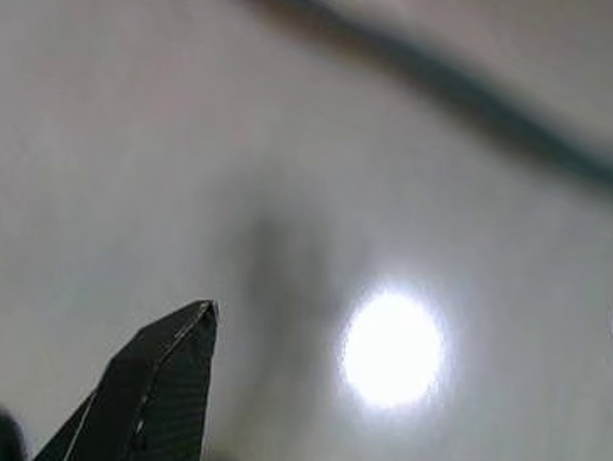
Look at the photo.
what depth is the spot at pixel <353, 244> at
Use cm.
About 69.8 centimeters.
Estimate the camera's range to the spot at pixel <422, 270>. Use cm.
About 69.0 centimeters.
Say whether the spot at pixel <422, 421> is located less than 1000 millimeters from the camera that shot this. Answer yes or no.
Yes.
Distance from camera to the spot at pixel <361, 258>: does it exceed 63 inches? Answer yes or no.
No.
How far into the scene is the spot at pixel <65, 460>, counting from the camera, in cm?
About 7.7 centimeters.
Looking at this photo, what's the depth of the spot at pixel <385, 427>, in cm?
About 66.2 centimeters.
